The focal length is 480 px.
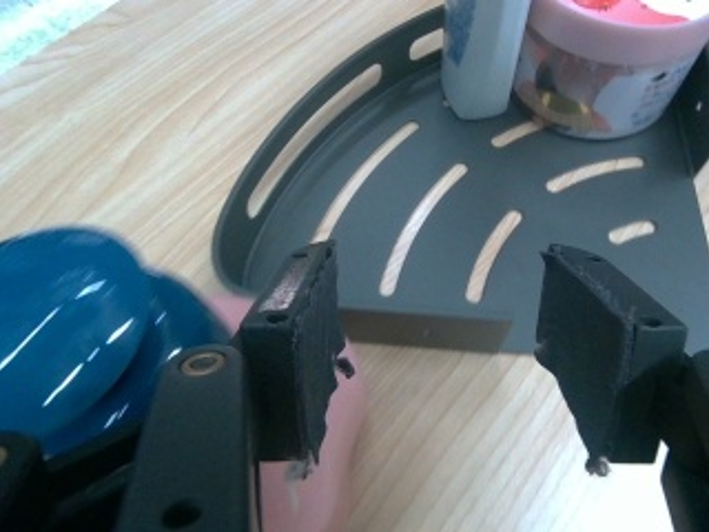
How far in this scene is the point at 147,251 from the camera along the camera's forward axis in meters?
0.254

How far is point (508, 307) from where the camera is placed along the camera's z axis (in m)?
0.211

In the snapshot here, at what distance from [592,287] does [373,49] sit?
0.207m

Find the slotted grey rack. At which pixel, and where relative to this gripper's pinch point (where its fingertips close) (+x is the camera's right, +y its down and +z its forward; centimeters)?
(293, 209), offset (-5.0, -3.6, 13.7)

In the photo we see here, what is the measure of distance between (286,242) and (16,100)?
219mm

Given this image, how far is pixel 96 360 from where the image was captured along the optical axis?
75 mm

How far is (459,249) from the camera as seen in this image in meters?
0.228

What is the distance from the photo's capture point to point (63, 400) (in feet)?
0.243

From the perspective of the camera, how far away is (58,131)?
304mm

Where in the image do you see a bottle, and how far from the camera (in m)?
(481, 56), 0.225 m

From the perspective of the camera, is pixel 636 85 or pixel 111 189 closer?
pixel 636 85

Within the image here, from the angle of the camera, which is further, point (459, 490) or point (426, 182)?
point (426, 182)

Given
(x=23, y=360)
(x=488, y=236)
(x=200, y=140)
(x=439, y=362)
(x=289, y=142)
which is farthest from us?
(x=200, y=140)

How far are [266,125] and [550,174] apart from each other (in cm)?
16.2

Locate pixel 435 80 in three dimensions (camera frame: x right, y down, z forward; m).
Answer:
(0.048, -0.110, 0.282)

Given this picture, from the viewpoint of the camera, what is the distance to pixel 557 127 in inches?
9.93

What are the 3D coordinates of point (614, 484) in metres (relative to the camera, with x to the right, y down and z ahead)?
(0.099, 0.083, 0.174)

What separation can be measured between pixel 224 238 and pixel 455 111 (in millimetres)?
146

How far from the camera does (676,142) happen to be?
0.794ft
